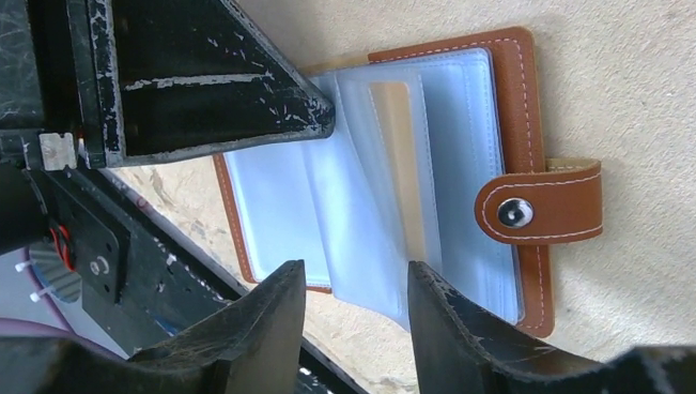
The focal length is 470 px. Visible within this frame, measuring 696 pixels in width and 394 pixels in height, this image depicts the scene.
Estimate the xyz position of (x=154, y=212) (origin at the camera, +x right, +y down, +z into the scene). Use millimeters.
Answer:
(-122, 10, 296)

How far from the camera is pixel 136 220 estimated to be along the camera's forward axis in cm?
30.7

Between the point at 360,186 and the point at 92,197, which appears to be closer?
the point at 360,186

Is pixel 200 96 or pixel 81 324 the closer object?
pixel 200 96

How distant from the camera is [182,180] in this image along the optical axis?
10.51 inches

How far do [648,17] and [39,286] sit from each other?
48.2cm

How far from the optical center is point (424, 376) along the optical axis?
0.346 feet

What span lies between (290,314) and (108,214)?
0.839 feet

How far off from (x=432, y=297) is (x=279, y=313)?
0.113 feet

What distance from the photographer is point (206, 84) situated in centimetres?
14.8

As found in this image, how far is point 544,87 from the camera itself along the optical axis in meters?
0.144

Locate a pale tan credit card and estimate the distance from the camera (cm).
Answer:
[397, 165], 16.1 cm

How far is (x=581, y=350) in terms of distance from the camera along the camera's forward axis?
0.166m

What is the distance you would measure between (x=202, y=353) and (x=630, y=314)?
5.57 inches

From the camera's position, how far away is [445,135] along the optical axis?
15.3 centimetres

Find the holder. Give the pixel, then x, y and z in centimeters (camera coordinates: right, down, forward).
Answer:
[514, 90], at (5.2, -3.3, 14.1)

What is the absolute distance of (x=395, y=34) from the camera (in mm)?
166

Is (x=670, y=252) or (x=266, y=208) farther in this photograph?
(x=266, y=208)

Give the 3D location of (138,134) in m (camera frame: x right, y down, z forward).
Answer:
(-0.063, -0.019, 0.140)
